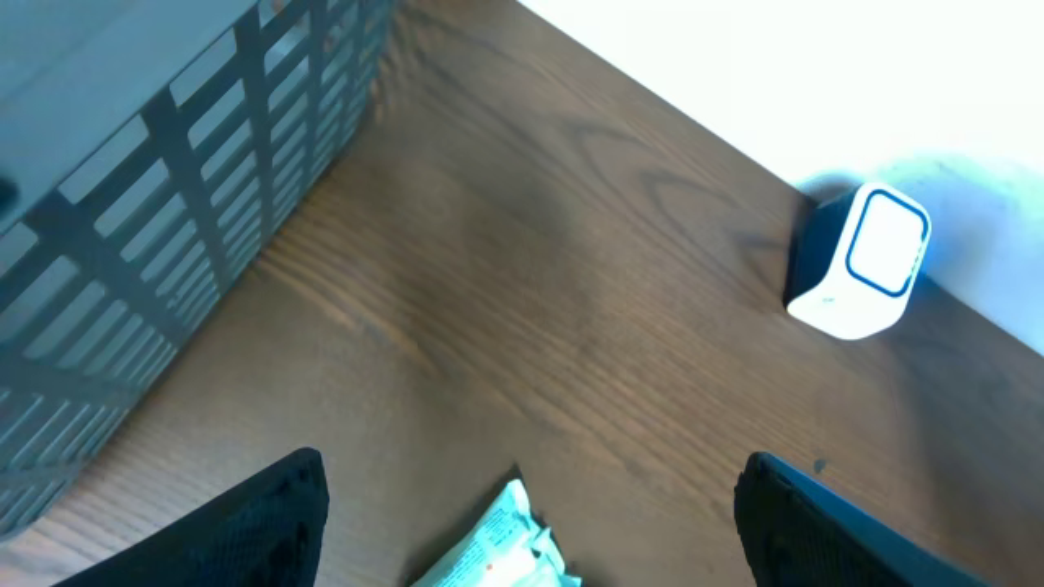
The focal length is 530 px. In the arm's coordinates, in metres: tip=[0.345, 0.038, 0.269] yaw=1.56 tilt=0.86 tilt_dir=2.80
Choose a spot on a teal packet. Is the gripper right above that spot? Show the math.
Teal packet: pixel (506, 555)
Where the gripper would land: (370, 480)
Error right in the picture ≈ 0.084 m
Error up in the picture ≈ -0.044 m
Picture right, in the arm's axes = (cos(yaw), sin(yaw)) = (cos(1.56), sin(1.56)) = (0.011, 1.000)
Picture up, in the arm's axes = (-sin(yaw), cos(yaw)) = (-1.000, 0.011)
Move = error right × picture right + error up × picture up = 0.084 × (0.011, 1.000) + (-0.044) × (-1.000, 0.011) = (0.045, 0.084) m
Target = tip + move = (0.345, 0.038) + (0.045, 0.084) = (0.390, 0.122) m
Length of the move = √(0.045² + 0.084²) = 0.095 m
Lined up (within 0.02 m)? 0.095 ≥ 0.02, so no
